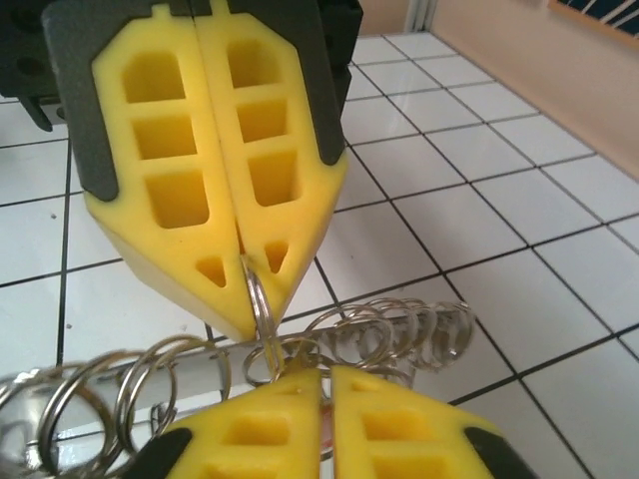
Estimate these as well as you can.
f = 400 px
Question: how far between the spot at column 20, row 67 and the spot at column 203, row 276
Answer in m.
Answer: 0.08 m.

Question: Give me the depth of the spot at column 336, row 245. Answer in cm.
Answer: 36 cm.

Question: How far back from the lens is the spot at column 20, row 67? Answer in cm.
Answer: 10 cm.

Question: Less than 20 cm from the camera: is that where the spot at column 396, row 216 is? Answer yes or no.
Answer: No.

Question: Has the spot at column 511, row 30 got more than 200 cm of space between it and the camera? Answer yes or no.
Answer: No.

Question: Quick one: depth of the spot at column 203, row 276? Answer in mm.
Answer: 74 mm.

